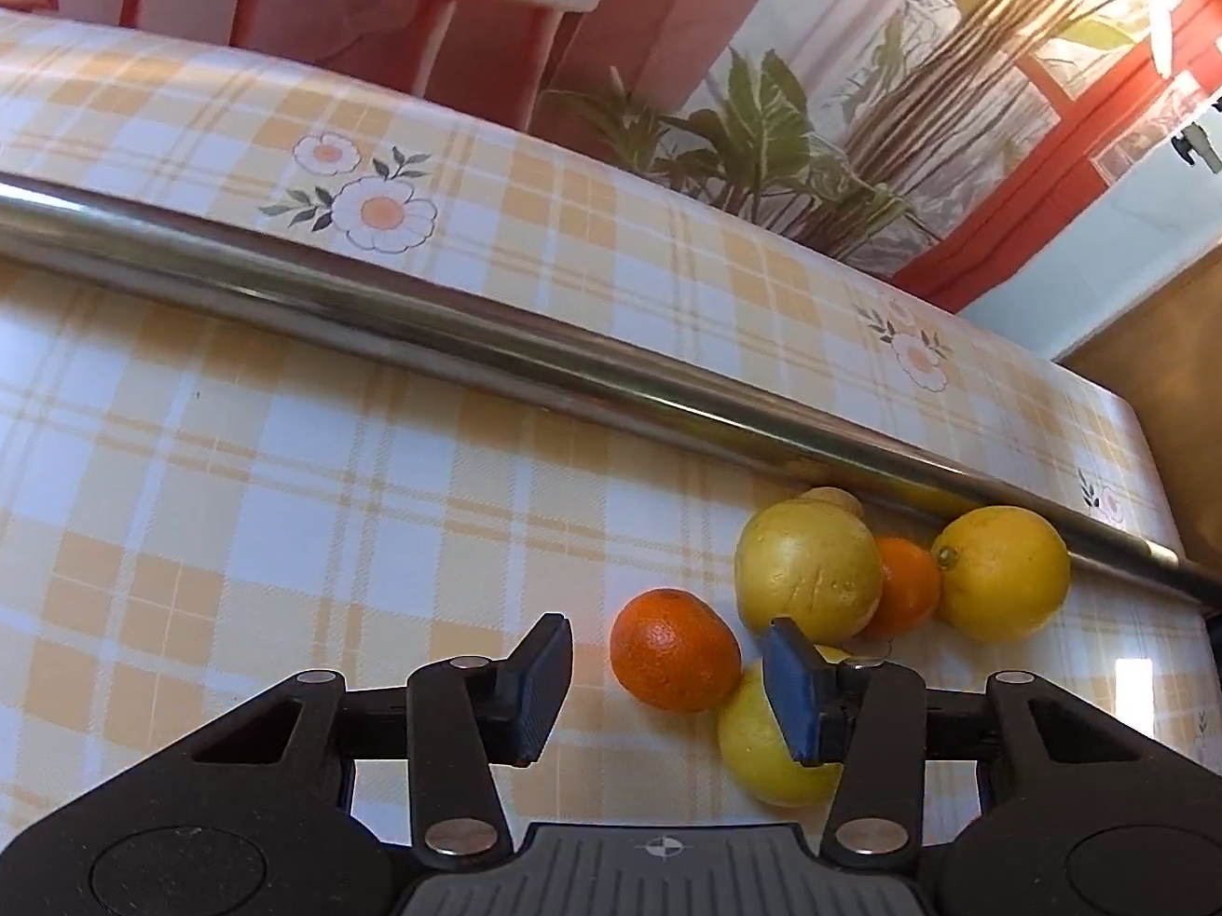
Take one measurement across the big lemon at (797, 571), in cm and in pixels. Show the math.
Actual size ≈ 4.4 cm
Edge pixels: (734, 571), (881, 571)
Size in pixels = 881 - 734 = 147 px
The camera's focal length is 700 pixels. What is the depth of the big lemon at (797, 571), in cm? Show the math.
Depth = focal length × actual size / size in pixels = 700 × 4.4 / 147 = 21.0 cm
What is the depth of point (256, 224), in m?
0.195
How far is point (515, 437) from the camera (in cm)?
20.8
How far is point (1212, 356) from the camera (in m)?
0.470
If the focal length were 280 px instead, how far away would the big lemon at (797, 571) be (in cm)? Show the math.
Depth = focal length × actual size / size in pixels = 280 × 4.4 / 147 = 8.4 cm
